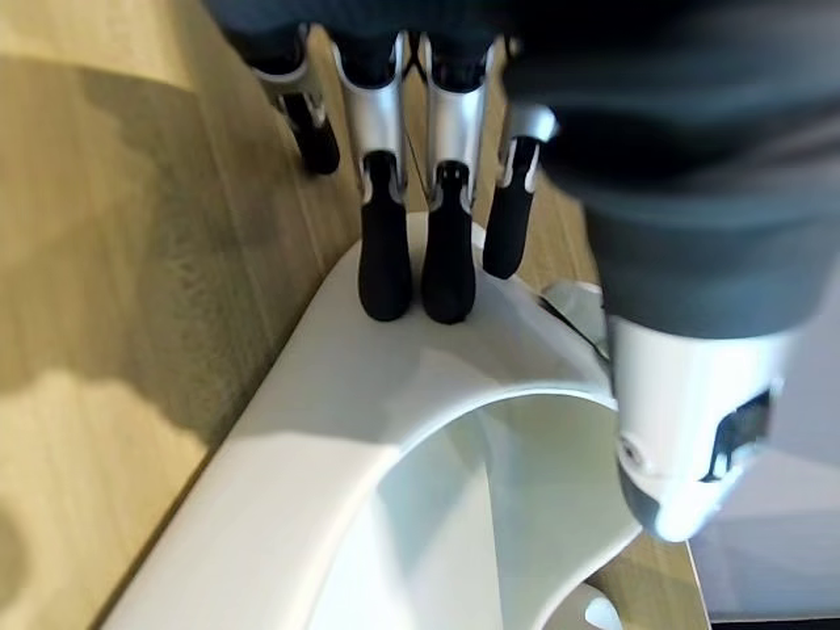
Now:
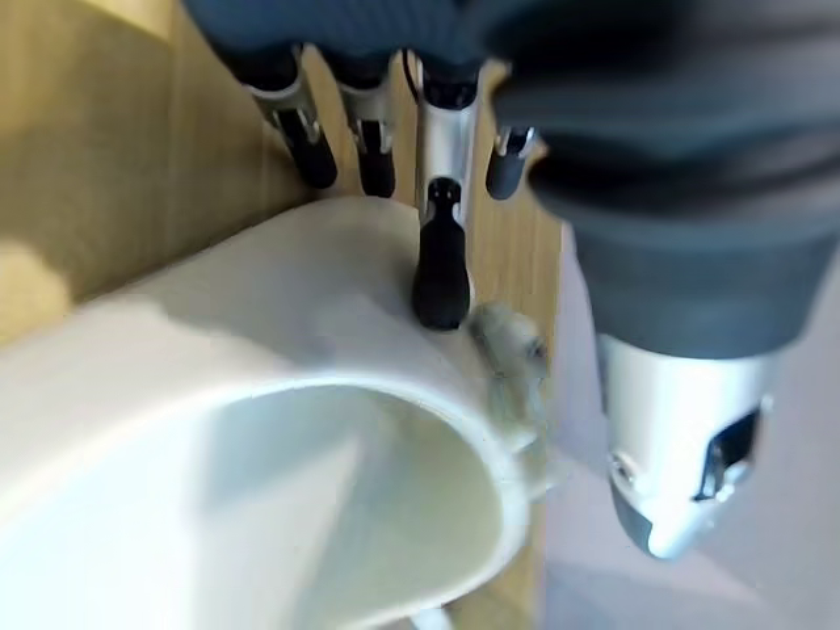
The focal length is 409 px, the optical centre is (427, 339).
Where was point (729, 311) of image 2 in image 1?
on the gripper
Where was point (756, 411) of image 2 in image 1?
on the gripper
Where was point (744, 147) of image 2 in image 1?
on the gripper
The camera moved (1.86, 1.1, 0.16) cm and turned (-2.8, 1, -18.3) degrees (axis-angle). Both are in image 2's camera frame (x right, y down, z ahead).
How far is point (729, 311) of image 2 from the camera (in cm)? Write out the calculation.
Same point in image 1: it moves with the camera, so can't triangulate
Depth ~ 5.9 cm
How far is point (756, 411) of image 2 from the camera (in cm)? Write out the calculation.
Same point in image 1: it moves with the camera, so can't triangulate
Depth ~ 7.1 cm
